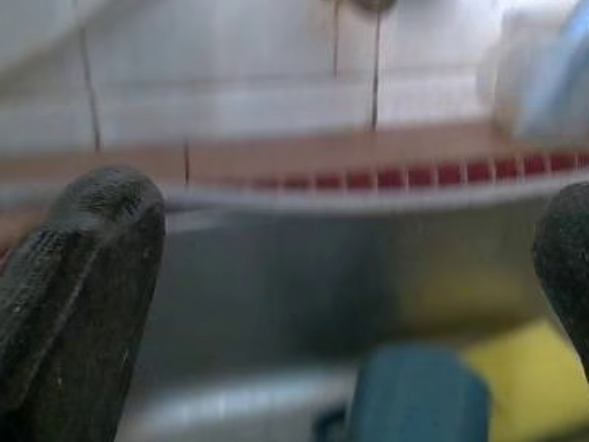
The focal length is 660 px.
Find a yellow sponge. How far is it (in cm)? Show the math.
Pixel: (511, 359)
Opposite edges: (506, 334), (546, 441)
Span in pixels = sqrt((546 - 506)**2 + (441 - 334)**2) = 114 px
Real span ~ 7.1 cm
Depth = focal length * real span / span in pixels = 660 * 7.1 / 114 = 41.1 cm
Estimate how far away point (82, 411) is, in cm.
7.0
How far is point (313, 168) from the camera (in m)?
0.407
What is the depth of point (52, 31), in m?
0.390
